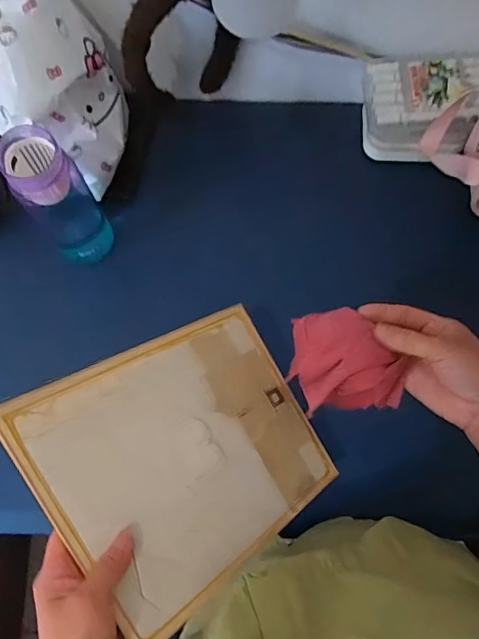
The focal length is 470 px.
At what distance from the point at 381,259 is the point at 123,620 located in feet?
2.090

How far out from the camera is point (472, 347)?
357 mm

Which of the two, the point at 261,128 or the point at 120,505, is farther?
the point at 261,128

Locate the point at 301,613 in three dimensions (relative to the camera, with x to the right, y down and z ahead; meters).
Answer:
(0.040, 0.190, 0.272)

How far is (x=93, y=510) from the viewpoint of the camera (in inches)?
13.17

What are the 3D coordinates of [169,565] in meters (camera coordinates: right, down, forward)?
(-0.056, 0.197, 0.347)

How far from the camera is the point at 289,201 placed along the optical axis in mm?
824

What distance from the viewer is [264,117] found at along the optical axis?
30.69 inches

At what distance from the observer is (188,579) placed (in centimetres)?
34.7

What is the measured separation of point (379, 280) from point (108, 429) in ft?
1.824

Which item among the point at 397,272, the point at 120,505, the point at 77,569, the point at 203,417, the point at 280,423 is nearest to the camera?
the point at 77,569

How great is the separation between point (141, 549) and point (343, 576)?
0.505 feet

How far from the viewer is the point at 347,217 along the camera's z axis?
0.779 meters

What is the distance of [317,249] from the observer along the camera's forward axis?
833 mm

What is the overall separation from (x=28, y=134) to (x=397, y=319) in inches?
16.78

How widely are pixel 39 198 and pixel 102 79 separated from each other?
0.186 m

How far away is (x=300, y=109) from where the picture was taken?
0.752 meters

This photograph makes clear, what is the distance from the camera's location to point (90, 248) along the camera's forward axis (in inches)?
25.55

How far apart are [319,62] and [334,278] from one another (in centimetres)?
31.6

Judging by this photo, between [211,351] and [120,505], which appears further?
[211,351]

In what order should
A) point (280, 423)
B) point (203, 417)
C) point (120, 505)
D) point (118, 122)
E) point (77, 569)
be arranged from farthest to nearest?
point (118, 122)
point (280, 423)
point (203, 417)
point (120, 505)
point (77, 569)

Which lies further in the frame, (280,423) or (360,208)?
(360,208)

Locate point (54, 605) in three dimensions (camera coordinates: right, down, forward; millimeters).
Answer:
(-123, 190, 287)
